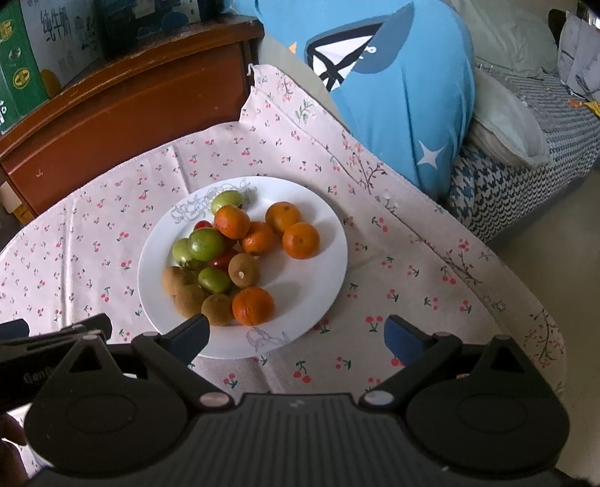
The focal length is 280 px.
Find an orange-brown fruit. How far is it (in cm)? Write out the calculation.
Position in the image: (253, 305)
Edge pixels: (231, 306), (274, 306)
Size in pixels = 274 - 231 = 43 px
Actual size ~ 3.4 cm
Distance = focal length * actual size / size in pixels = 280 * 3.4 / 43 = 22.1 cm
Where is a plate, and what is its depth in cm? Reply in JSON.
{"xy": [303, 288], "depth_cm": 24.1}
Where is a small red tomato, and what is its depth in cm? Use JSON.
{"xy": [221, 262], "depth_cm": 24.8}
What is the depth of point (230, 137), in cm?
39.5
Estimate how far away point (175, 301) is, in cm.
22.4
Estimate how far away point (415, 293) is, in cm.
23.5
